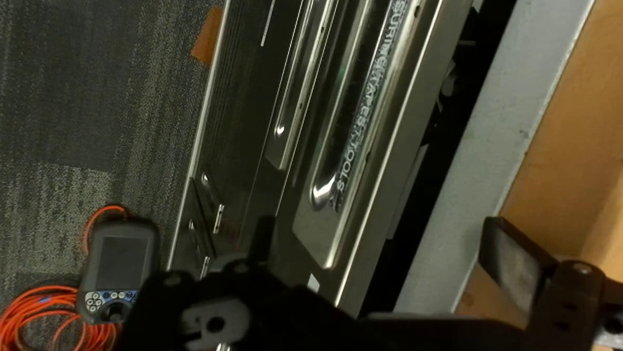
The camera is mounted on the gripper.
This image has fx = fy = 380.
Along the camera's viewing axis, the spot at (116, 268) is 990 millimeters out.
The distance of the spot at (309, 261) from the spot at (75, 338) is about 1138 millimeters.
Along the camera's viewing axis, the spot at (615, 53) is 138 millimeters out.
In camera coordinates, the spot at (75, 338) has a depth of 1067 millimeters.
